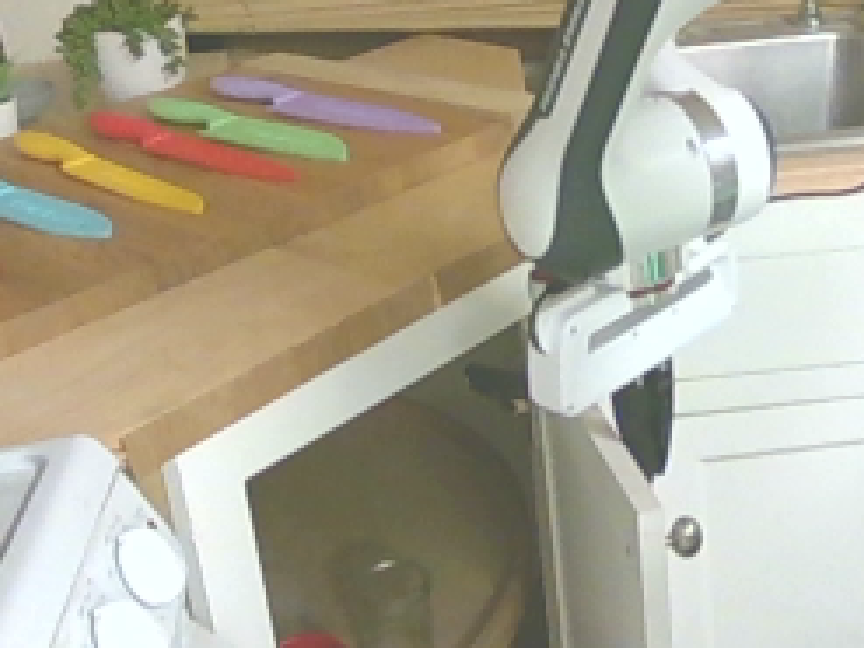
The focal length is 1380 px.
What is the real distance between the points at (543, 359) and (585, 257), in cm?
15.1
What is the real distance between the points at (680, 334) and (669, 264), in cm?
8.5
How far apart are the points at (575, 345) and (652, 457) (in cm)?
14.5
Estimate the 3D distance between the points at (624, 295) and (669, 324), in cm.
6.0
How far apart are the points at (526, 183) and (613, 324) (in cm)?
19.1
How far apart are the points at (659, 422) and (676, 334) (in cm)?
7.0
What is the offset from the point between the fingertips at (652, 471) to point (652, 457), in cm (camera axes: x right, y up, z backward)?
-0.1, 1.4, 1.9
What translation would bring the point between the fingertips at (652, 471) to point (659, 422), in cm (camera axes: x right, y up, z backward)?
0.4, 4.1, 2.1
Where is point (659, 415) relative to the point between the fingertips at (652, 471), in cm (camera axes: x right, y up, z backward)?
0.4, 4.6, 2.2
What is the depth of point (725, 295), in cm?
106.6
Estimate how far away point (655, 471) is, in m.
1.053
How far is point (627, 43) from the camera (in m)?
0.741
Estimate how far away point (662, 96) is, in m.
0.882
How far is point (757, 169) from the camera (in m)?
0.869
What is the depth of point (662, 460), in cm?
105.7
